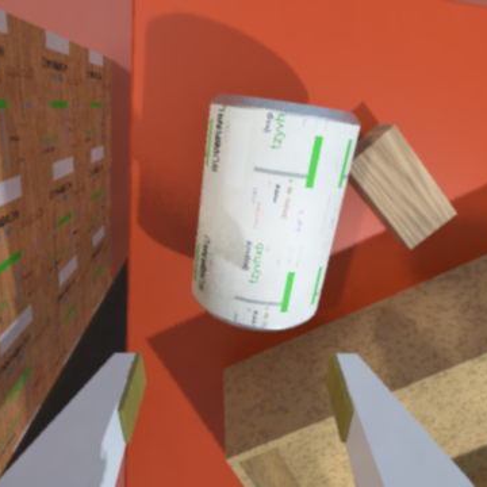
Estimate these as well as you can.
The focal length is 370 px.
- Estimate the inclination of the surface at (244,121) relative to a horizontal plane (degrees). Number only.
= 37
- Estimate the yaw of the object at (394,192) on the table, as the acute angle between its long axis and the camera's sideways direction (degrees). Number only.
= 48
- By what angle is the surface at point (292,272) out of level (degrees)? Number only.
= 17
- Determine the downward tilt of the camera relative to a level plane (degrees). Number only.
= 69
